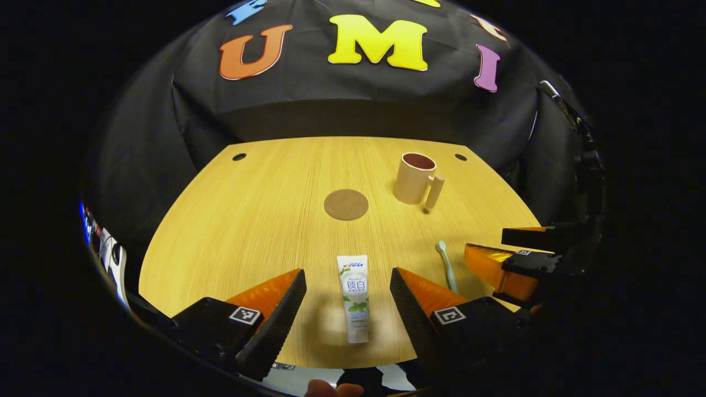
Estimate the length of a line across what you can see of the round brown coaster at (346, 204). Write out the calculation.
Physical size ≈ 9.0 cm
Edge pixels: (324, 204), (368, 204)
Size in pixels = 368 - 324 = 44 px
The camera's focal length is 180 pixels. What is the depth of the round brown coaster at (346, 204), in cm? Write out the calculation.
Depth = focal length * physical size / size in pixels = 180 * 9.0 / 44 = 36.8 cm
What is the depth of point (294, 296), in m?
0.107
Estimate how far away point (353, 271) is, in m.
0.228
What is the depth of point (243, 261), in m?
0.242
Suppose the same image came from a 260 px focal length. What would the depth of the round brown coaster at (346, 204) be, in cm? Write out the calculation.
Depth = focal length * physical size / size in pixels = 260 * 9.0 / 44 = 53.2 cm
